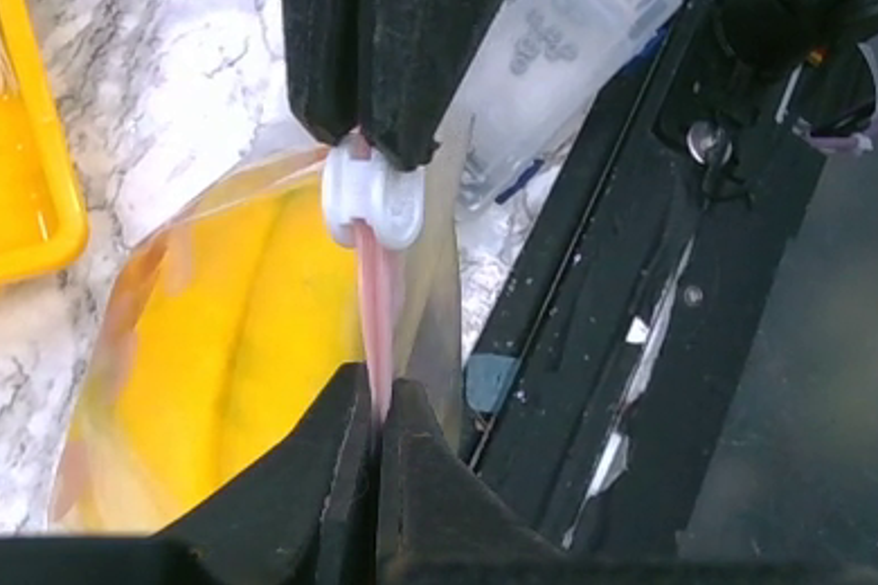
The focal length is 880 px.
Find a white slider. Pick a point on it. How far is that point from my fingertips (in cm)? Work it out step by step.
Where the fingertips would meet: pixel (375, 401), depth: about 14.9 cm
White slider: pixel (379, 194), depth: about 11.6 cm
Forward = object depth - fingertip depth = 11.6 - 14.9 = -3.3 cm
Right of the fingertips: about 0.2 cm
Down from the fingertips: about -3.1 cm
Straight-line distance = sqrt(forward^2 + right^2 + down^2) = sqrt((-3.3)^2 + 0.2^2 + (-3.1)^2) = 4.5 cm
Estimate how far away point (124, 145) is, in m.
0.456
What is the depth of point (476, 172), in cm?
48.9
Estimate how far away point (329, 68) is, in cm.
10.5
